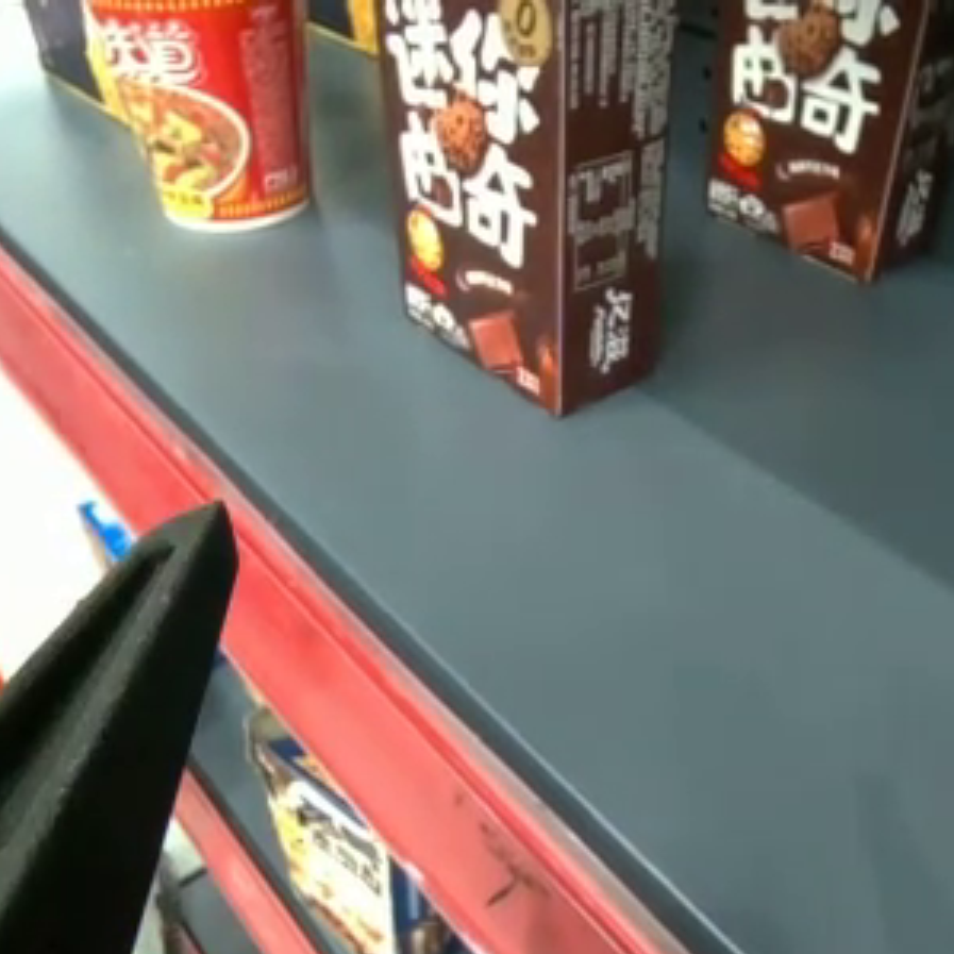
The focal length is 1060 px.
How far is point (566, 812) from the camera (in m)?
0.26
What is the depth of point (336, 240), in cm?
45.7
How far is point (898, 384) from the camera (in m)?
0.38
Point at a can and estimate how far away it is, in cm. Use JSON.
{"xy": [205, 59], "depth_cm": 41.1}
